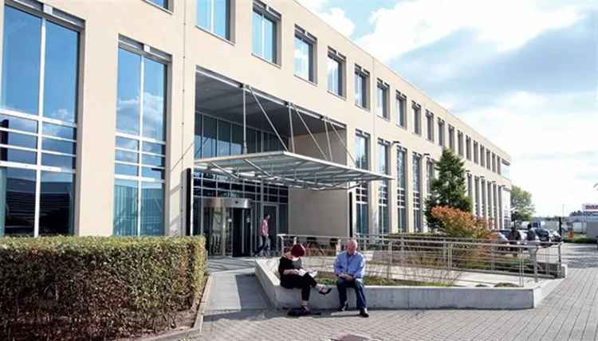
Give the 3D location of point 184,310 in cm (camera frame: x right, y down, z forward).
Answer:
(-196, 240, 875)

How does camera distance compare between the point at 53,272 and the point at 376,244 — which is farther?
the point at 376,244

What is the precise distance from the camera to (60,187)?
453 inches

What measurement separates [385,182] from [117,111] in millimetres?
19497

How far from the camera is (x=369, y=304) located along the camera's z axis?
995cm

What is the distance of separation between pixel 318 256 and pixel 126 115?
251 inches

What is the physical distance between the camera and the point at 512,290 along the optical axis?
33.3 ft

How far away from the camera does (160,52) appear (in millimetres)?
14328

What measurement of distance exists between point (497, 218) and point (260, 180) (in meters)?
46.9

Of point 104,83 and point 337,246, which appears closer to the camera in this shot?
point 104,83

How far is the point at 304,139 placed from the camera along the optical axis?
2575cm

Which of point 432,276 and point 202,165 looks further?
point 202,165

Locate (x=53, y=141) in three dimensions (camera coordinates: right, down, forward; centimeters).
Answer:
(-548, -65, 1141)

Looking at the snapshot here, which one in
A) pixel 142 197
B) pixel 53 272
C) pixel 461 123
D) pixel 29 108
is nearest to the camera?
pixel 53 272

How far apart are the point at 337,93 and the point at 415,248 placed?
1249 cm

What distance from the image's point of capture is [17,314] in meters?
6.20

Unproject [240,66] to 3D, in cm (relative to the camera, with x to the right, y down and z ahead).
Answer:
(-202, -358, 1756)

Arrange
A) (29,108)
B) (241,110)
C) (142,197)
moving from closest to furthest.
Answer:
(29,108) → (142,197) → (241,110)

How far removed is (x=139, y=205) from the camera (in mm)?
13406

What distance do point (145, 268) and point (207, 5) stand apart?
1153cm

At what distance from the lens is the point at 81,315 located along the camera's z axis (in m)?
6.46

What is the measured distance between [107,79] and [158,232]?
4218mm

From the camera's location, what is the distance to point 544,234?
1640 inches
